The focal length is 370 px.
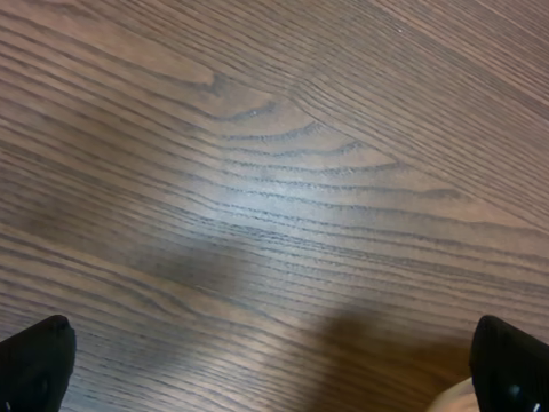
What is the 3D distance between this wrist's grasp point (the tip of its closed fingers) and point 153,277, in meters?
0.133

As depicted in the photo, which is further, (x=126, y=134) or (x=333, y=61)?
(x=333, y=61)

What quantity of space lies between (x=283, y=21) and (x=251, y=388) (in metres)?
0.228

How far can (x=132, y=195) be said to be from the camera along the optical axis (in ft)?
0.680

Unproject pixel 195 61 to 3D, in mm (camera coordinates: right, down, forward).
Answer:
(-47, -85, 218)

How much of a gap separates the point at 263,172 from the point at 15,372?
0.171 meters

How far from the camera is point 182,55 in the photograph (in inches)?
8.51

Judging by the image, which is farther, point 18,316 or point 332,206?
point 332,206

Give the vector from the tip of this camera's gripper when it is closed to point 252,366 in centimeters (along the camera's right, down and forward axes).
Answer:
(-1.1, 6.4, 12.9)

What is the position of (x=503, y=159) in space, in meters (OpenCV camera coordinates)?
(0.169, -0.034, 0.275)

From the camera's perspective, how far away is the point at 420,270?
0.839ft

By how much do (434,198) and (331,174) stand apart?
3.10 inches

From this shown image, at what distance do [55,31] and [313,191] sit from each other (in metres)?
0.172

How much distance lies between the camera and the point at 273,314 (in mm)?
228

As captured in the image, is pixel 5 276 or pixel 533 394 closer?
pixel 533 394

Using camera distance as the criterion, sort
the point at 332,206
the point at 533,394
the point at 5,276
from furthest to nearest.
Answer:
1. the point at 332,206
2. the point at 5,276
3. the point at 533,394

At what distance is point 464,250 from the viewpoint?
0.265m

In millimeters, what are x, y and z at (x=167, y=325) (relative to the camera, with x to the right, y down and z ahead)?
(-62, 69, 212)

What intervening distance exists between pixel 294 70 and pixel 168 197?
111 mm

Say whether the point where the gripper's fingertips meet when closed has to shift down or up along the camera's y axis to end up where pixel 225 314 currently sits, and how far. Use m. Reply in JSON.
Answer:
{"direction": "down", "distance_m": 0.030}

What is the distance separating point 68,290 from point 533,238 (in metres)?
0.320

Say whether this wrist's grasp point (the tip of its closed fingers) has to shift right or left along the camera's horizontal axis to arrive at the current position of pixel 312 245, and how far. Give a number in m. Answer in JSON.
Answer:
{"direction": "right", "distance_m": 0.027}

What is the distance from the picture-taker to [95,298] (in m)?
0.202

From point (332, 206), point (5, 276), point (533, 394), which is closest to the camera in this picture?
point (533, 394)

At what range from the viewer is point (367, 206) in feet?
0.807

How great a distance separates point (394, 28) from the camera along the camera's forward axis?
25.3 cm

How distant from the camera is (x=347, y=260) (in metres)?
0.242
